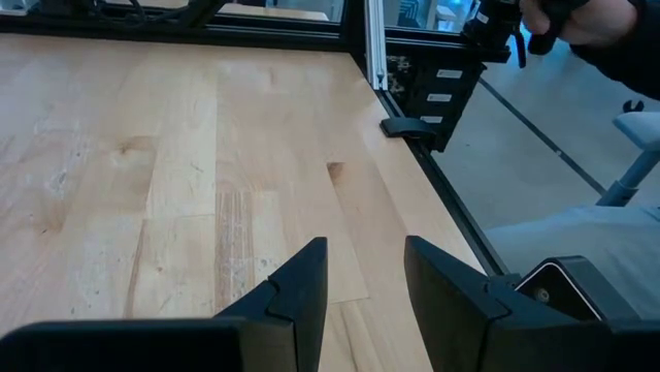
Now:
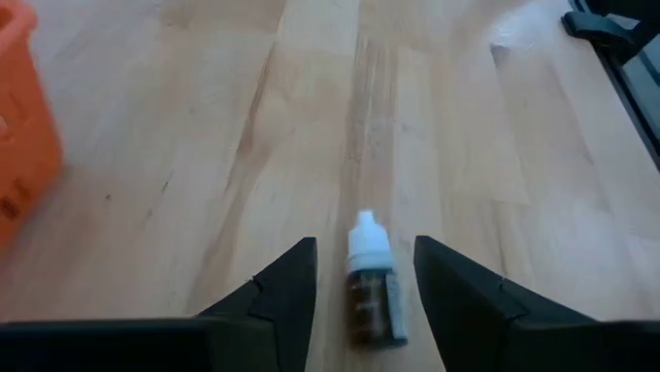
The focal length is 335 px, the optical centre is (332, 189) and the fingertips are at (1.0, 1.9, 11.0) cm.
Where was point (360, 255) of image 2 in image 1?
out of view
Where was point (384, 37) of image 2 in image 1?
[238, 187]
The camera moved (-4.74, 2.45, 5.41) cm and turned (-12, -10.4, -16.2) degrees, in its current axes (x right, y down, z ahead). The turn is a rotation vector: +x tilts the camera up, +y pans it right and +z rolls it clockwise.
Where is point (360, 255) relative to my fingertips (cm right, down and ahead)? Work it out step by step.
Same point in image 1: out of view, so can't triangulate
Depth by eye ≈ 11.5 cm
Right of the camera = (x - centre x) * depth / focal length = (360 - 332) * 11.5 / 335 = 1.0 cm
Down from the camera = (y - centre y) * depth / focal length = (255 - 189) * 11.5 / 335 = 2.3 cm
From the fingertips = (right, down, depth) - fingertips = (1.0, 2.3, 11.5) - (1.0, 1.9, 11.0) = (0.0, 0.4, 0.5) cm
Between the fingers? yes
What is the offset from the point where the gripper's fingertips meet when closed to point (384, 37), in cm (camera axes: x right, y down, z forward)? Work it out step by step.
Same point in image 1: (238, 187)
Lens distortion: small
With the camera's turn undone = (238, 187) rotated by (12, 10.4, 16.2) degrees = (313, 100)
Parallax in x = 313 - 384 = -71 px
Pixels from centre = 313 - 332 = -19 px
Depth = (focal length * move right - pixels from centre * move ahead) / parallax = (335 * (-4.74) - (-19) * 5.41) / (-71) = (-1587.9 - (-102.79)) / (-71) = -1485.11 / (-71) = 20.9 cm
Right of the camera = (x - centre x) * depth / focal length = (384 - 332) * 20.9 / 335 = 3.2 cm
Down from the camera = (y - centre y) * depth / focal length = (37 - 189) * 20.9 / 335 = -9.5 cm
From the fingertips = (right, down, depth) - fingertips = (3.2, -9.5, 20.9) - (1.0, 1.9, 11.0) = (2.2, -11.4, 9.9) cm
Between the fingers? no
